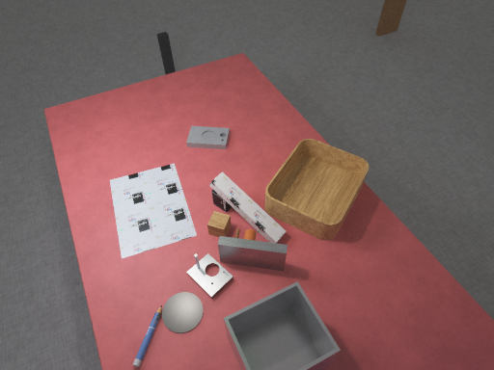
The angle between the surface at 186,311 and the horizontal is 0°.
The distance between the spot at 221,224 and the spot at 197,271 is 14.0 cm.
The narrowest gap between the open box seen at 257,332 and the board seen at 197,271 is 9.9 cm.
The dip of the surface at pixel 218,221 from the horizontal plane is 0°.
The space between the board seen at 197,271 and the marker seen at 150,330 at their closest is 9.7 cm.
